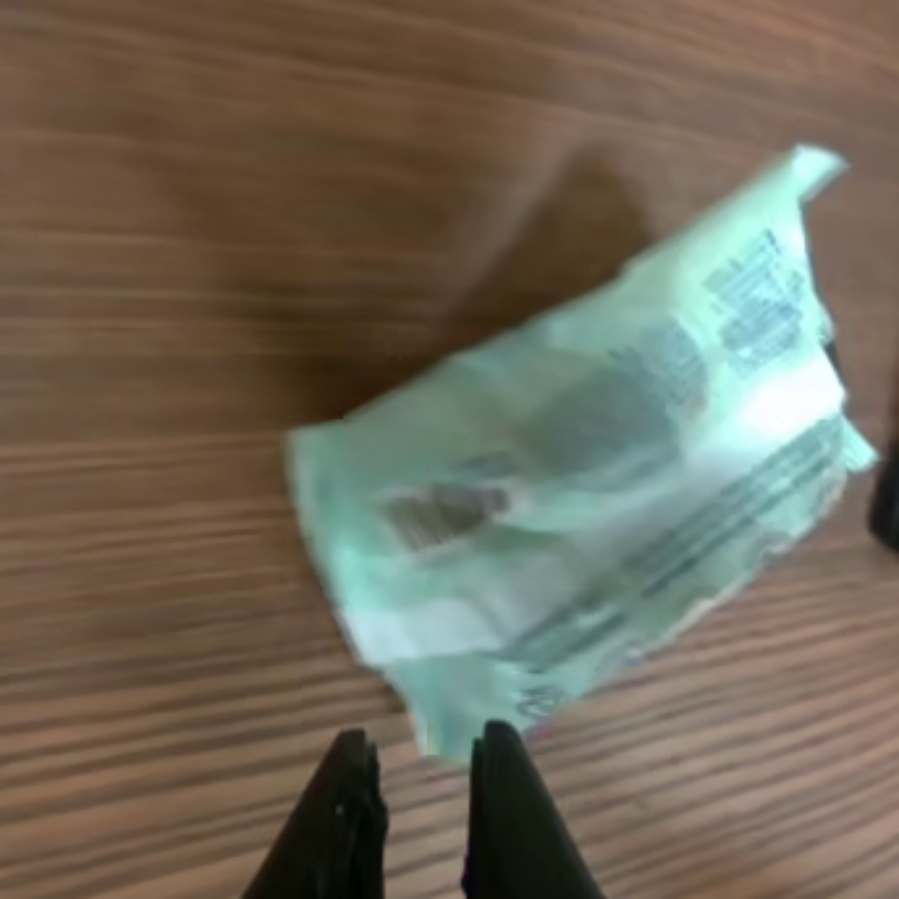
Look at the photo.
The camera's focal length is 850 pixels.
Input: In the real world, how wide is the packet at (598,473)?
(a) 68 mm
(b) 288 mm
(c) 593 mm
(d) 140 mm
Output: a
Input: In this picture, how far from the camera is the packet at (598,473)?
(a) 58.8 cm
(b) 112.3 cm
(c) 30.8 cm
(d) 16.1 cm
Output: d
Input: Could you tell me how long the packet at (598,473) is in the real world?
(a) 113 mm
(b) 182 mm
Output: a
